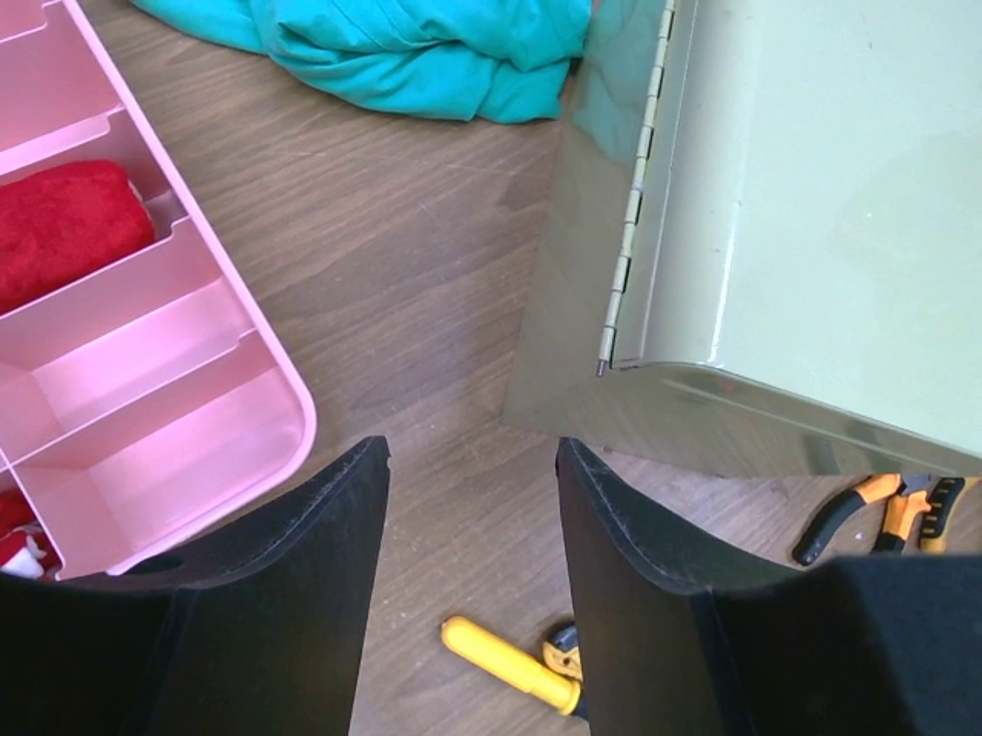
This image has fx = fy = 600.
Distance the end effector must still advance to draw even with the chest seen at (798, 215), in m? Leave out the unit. 0.073
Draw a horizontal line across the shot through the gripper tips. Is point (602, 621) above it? no
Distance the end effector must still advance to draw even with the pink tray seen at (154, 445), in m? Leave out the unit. 0.092
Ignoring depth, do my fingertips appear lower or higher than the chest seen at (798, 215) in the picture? lower
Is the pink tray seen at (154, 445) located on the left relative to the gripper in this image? yes
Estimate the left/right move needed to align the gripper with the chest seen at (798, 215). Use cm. right: 9.9
